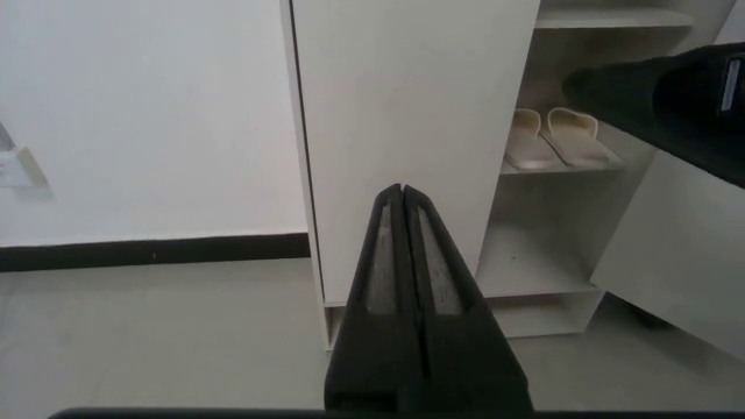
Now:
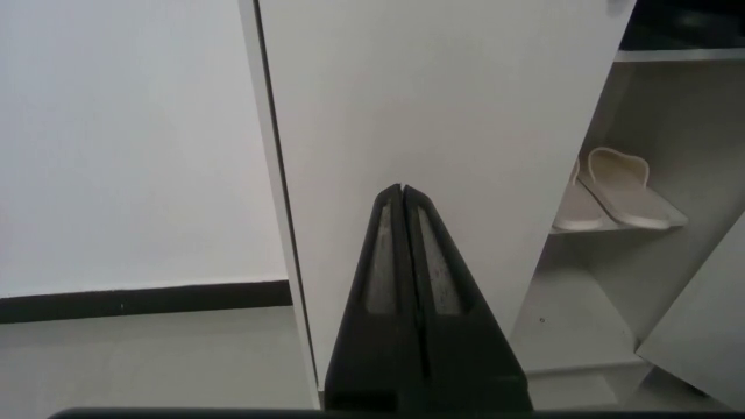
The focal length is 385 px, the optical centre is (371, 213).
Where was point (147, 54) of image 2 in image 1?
[188, 30]
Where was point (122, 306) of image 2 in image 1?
[154, 255]
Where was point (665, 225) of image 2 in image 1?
[605, 165]
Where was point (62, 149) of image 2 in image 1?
[113, 111]
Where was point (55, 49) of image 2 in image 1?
[114, 26]
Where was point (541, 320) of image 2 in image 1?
[513, 257]
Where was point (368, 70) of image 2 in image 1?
[367, 25]
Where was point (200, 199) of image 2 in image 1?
[225, 157]
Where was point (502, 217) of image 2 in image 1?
[467, 143]
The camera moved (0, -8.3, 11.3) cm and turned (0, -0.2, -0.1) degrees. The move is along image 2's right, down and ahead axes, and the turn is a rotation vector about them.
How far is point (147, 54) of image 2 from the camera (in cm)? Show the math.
In image 1: (188, 30)
Lens distortion: small
Corrected for the turn = (188, 30) rotated by (0, 0.2, 0.1) degrees = (190, 30)
Disparity in x = 190 - 147 = 43 px
Pixels from centre = 190 - 371 = -181 px
Depth = (focal length × move right - pixels from centre × move ahead) / disparity = (385 × 0 - (-181) × 11.3) / 43 = (0 - (-2045.3)) / 43 = 2045.3 / 43 = 47.6 cm
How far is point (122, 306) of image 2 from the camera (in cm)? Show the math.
In image 1: (154, 255)
Lens distortion: small
Corrected for the turn = (154, 255) rotated by (0, 0.2, 0.1) degrees = (156, 255)
Disparity in y = 255 - 306 = -51 px
Pixels from centre = 255 - 213 = 42 px
Depth = (focal length × move down - pixels from centre × move ahead) / disparity = (385 × (-8.3) - 42 × 11.3) / (-51) = (-3195.5 - 474.6) / (-51) = -3670.1 / (-51) = 72.0 cm
